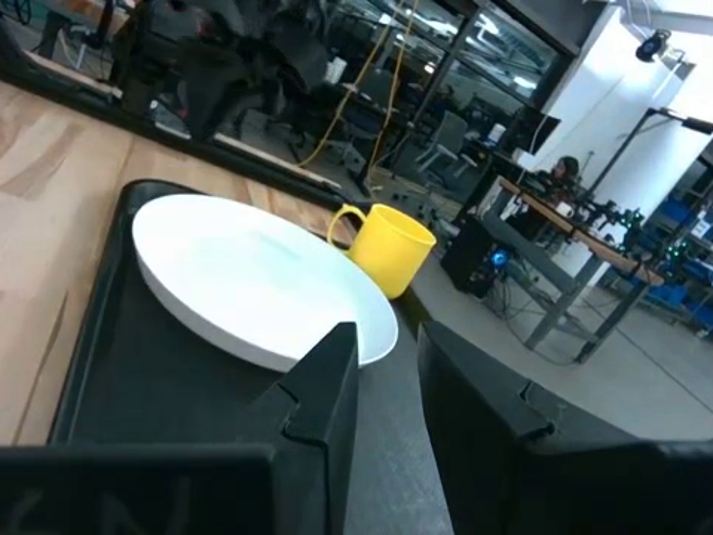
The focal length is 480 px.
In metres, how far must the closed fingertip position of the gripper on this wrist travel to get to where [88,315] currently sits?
0.259

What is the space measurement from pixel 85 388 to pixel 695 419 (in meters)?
4.206

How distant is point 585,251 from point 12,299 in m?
3.505

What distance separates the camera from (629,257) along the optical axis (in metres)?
2.989

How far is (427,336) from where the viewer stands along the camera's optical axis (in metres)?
0.100

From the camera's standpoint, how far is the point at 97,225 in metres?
0.424

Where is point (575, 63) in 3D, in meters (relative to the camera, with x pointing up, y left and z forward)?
(1.938, -2.078, 4.578)

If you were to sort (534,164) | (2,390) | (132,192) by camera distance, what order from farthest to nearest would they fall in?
(534,164) → (132,192) → (2,390)

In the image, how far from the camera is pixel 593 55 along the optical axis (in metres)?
4.503

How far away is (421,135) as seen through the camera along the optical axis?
4.575 meters

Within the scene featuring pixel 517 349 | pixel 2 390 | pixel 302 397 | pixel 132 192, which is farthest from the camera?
pixel 517 349

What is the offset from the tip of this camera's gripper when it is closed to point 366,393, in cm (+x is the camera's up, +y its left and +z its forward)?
(-8.5, 0.1, 29.2)

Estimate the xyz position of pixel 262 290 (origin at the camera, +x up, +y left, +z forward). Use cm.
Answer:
(-2.1, 8.9, 45.7)

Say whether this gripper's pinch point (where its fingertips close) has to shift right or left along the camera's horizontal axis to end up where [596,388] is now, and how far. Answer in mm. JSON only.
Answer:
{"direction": "right", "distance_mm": 1490}

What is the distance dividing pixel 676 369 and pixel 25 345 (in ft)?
15.717

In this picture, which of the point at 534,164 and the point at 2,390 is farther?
the point at 534,164

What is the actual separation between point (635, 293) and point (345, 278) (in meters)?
3.331

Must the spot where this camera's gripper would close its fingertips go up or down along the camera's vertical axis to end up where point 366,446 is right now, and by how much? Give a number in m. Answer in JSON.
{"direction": "down", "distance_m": 0.109}

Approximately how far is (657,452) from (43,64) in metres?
0.801

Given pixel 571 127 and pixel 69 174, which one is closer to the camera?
pixel 69 174

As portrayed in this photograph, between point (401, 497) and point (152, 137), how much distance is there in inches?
22.60

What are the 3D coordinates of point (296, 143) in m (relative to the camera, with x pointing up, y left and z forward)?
(1.085, 0.526, 4.230)

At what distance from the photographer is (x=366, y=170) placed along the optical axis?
14.400 ft

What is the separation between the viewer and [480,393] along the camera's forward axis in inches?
2.87

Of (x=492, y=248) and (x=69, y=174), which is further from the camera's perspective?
(x=492, y=248)

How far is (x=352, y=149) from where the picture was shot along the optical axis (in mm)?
4440

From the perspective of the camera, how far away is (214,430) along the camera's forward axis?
28.9 cm
